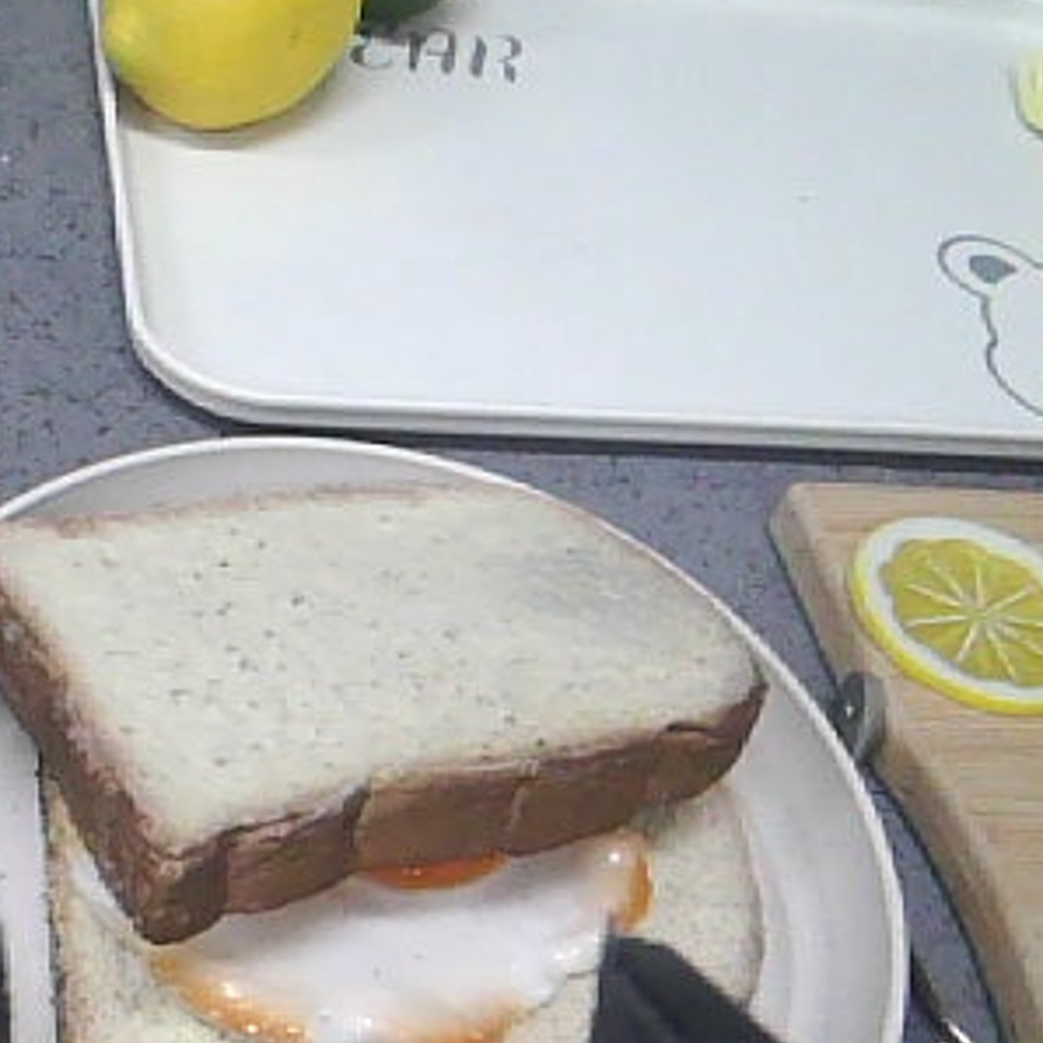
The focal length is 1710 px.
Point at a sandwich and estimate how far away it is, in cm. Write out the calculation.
Location: (383, 743)
Edge pixels: (46, 831), (732, 762)
Size in the image = √((732 - 46)² + (831 - 762)²) = 689 px
Actual size ≈ 12.5 cm
Depth = focal length × actual size / size in the image = 1710 × 12.5 / 689 = 31.0 cm
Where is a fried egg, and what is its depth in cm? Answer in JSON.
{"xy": [421, 960], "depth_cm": 29.9}
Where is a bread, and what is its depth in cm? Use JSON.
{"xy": [274, 698], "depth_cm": 29.5}
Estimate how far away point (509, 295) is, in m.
0.476
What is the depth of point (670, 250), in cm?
50.8
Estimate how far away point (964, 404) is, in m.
0.480
